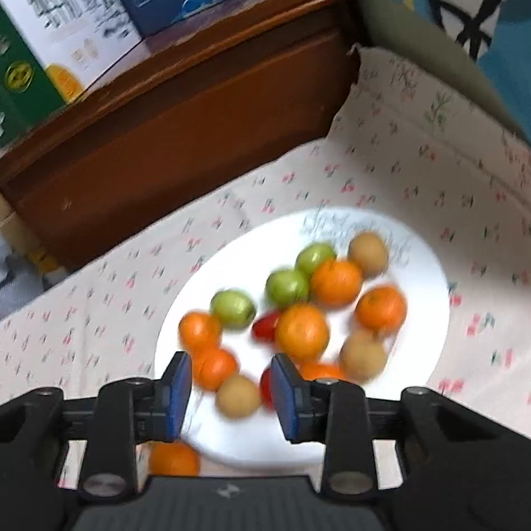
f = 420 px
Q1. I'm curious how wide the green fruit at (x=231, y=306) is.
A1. It's about 1.2 inches across.

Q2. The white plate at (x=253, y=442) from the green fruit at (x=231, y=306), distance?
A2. That's roughly 3.9 inches.

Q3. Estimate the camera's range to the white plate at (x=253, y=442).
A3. 8.7 inches or so.

